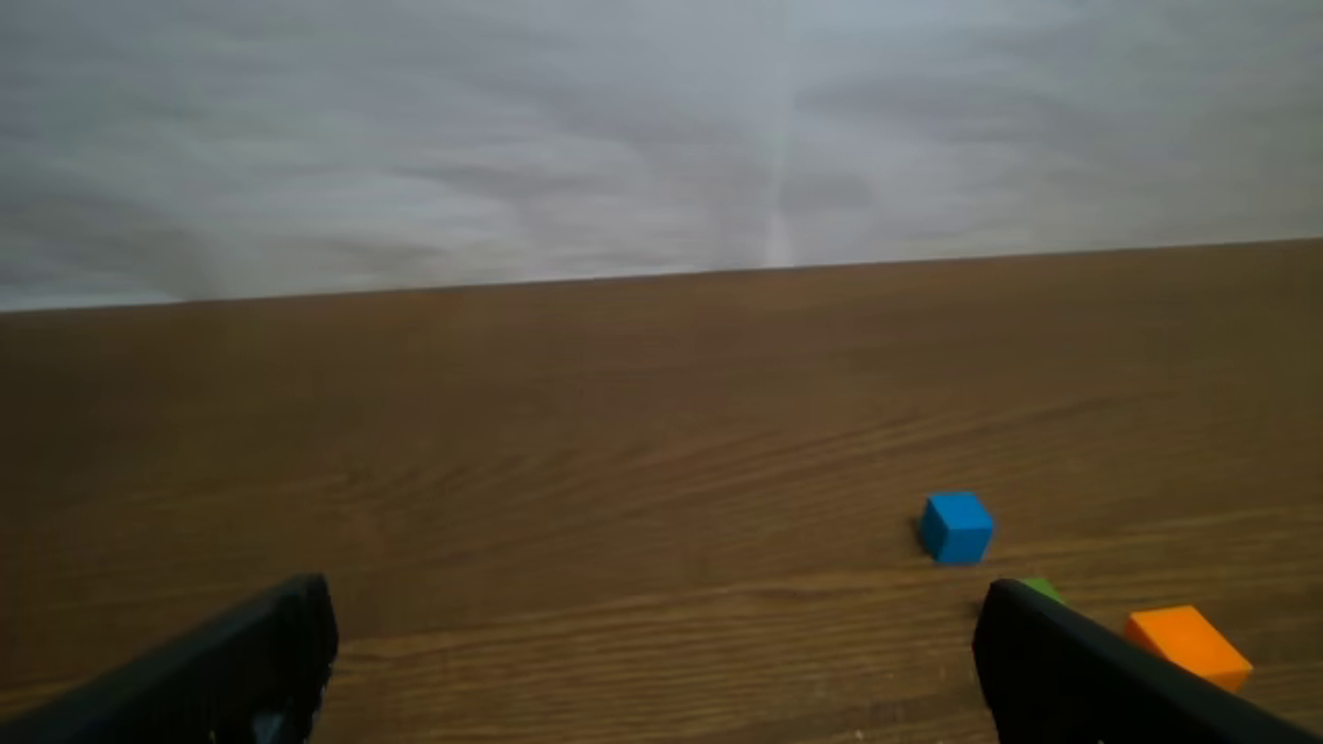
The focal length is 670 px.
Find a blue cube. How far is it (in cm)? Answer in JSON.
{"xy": [958, 519], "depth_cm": 36.0}
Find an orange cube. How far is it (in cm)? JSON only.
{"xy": [1173, 631], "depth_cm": 23.9}
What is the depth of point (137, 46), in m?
0.49
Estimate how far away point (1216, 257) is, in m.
0.76
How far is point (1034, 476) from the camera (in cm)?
42.7
